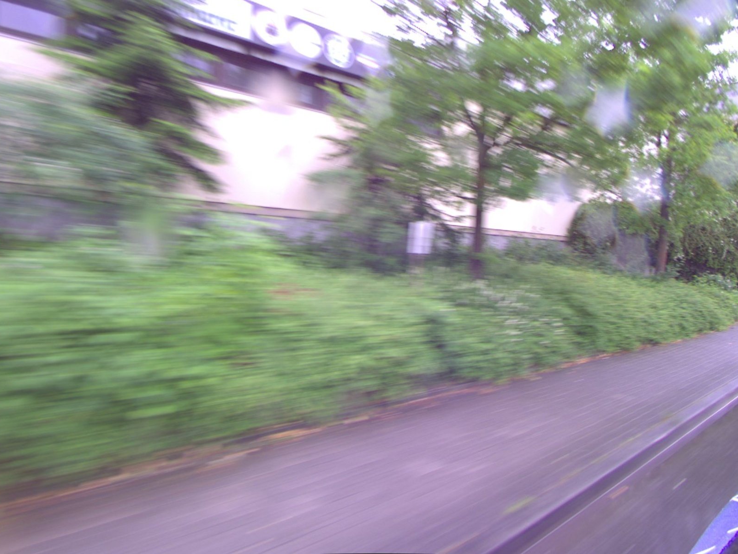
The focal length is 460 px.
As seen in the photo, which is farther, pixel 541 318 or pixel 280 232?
pixel 280 232

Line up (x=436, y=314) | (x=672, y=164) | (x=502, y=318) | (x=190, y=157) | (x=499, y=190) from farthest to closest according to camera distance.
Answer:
(x=672, y=164) → (x=190, y=157) → (x=499, y=190) → (x=502, y=318) → (x=436, y=314)

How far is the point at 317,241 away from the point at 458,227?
3481mm

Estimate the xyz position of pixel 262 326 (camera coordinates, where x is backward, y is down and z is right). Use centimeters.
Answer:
(-439, 45, -101)

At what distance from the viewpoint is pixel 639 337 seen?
8478mm

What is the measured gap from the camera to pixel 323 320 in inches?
177

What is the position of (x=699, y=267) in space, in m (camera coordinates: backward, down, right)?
(-17.80, -0.38, 13.07)

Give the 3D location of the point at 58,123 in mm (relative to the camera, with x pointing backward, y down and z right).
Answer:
(-4326, -1379, -2894)

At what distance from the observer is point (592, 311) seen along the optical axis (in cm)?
773

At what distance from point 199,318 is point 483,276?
5.68m

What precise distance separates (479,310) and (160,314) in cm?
411

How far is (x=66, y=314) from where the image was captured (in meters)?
2.91

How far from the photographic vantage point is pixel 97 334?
3163mm

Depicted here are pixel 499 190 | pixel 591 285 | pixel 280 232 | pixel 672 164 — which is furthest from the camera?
pixel 672 164

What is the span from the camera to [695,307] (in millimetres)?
10815

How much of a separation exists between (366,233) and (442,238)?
320 cm

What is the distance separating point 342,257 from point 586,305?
4.36 metres

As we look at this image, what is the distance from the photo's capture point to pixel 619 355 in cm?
769

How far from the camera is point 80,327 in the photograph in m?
3.05

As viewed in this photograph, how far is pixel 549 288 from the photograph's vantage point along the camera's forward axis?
8.22 metres

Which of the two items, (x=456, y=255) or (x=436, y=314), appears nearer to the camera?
(x=436, y=314)

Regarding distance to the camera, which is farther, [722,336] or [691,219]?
[691,219]

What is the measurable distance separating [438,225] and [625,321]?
180 inches
